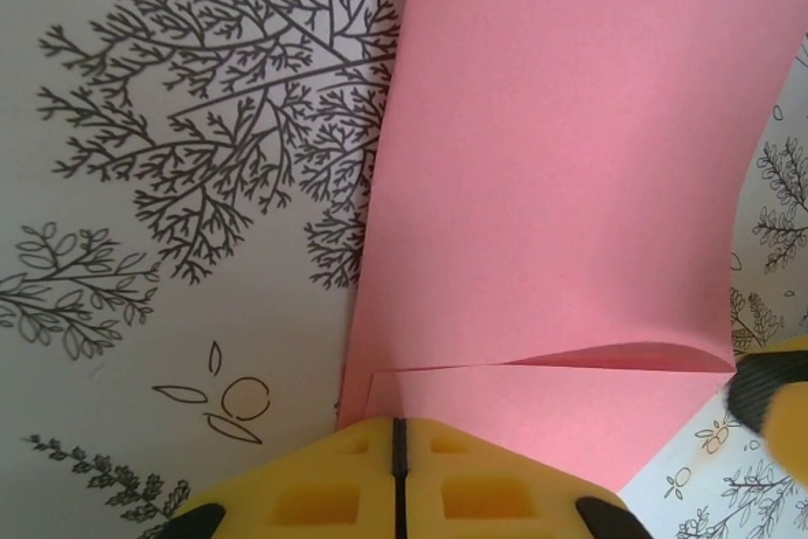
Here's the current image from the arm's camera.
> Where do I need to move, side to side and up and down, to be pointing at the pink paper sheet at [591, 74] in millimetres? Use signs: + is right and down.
(34, -58)
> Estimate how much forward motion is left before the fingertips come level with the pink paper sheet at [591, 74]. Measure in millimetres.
30
